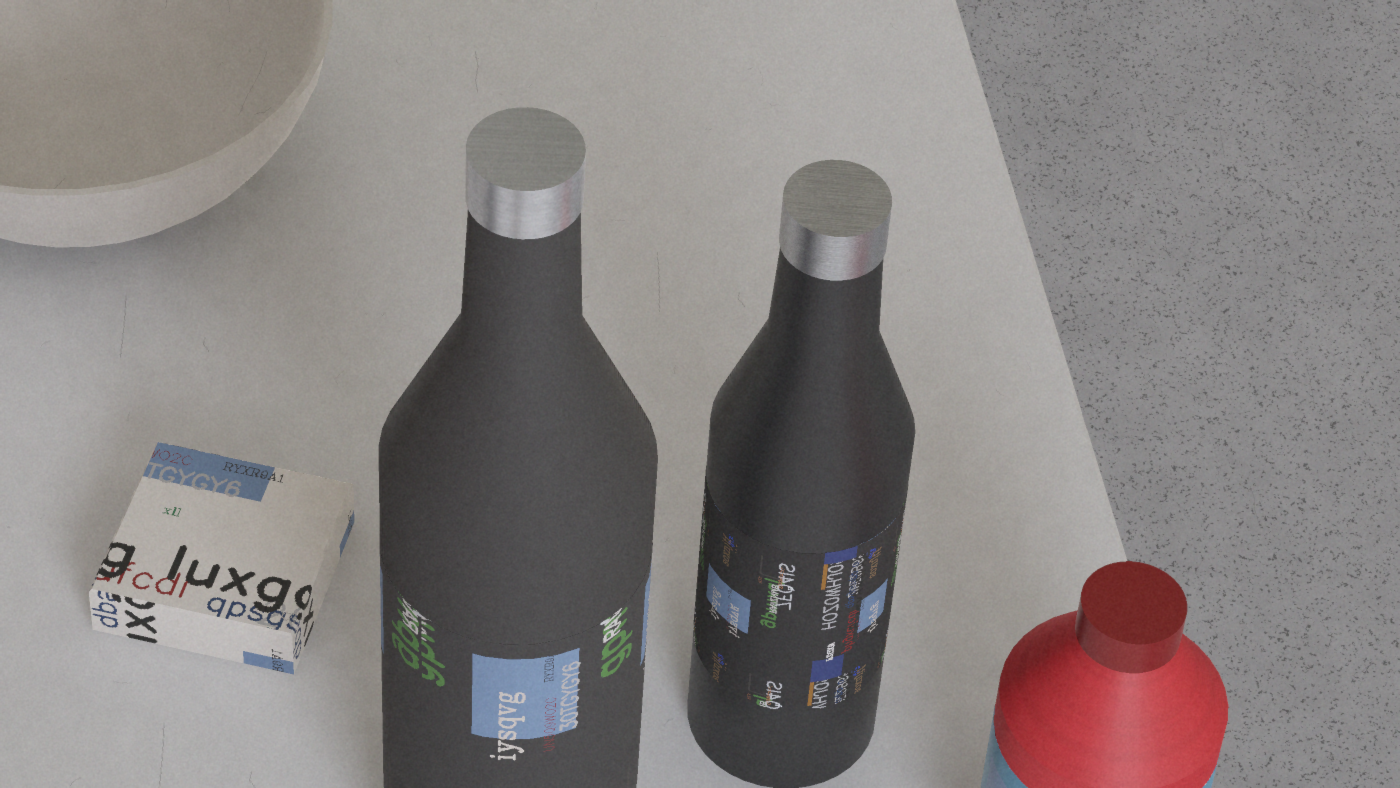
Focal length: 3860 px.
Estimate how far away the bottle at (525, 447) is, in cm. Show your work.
Actual span: about 7.5 cm
Edge pixels: (378, 447), (656, 447)
Span in the image = 656 - 378 = 278 px
Depth = focal length * actual span / span in the image = 3860 * 7.5 / 278 = 104.1 cm
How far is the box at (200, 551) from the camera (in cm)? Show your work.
Actual span: about 7.0 cm
Edge pixels: (115, 533), (330, 580)
Span in the image = sqrt((330 - 115)^2 + (580 - 533)^2) = 220 px
Depth = focal length * actual span / span in the image = 3860 * 7.0 / 220 = 122.8 cm
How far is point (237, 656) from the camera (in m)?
1.226
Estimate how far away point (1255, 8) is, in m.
2.870
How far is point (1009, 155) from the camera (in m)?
2.751
